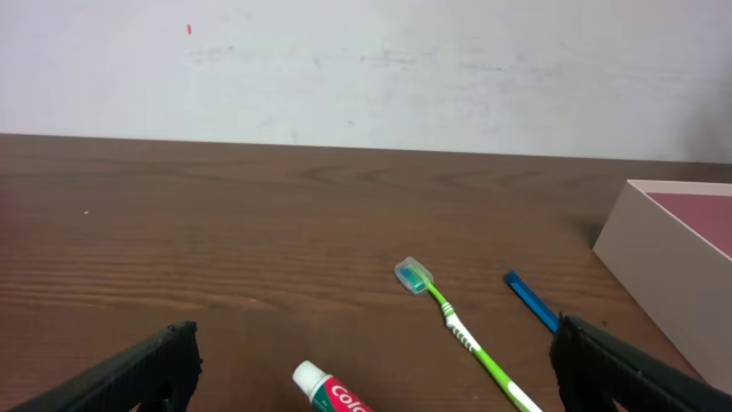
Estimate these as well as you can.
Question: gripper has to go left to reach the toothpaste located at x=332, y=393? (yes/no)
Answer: Yes.

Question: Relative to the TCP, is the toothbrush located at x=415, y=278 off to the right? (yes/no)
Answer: Yes.

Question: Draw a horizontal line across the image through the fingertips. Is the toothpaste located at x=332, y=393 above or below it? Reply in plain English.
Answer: The toothpaste located at x=332, y=393 appears below the fingertips in the image.

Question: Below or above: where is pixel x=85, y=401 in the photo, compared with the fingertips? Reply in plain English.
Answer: In the photo, pixel x=85, y=401 is below the fingertips.

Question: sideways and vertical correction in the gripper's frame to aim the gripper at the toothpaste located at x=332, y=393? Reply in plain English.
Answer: To line the gripper up with the toothpaste located at x=332, y=393 in its own frame, it should move 2.2 centimetres left and 13.4 centimetres down.

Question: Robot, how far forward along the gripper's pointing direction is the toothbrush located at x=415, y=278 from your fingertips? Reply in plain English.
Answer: Along the gripper's pointing direction, the toothbrush located at x=415, y=278 lies ahead of the fingertips by 21.1 centimetres.

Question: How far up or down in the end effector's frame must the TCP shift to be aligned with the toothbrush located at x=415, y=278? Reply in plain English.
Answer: The gripper's vertical error to the toothbrush located at x=415, y=278, expressed in its own frame, is 14.0 centimetres down.

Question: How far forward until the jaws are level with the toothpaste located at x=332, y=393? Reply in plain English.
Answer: Projected onto the approach axis, the distance from the fingertips to the toothpaste located at x=332, y=393 comes to 8.6 centimetres.

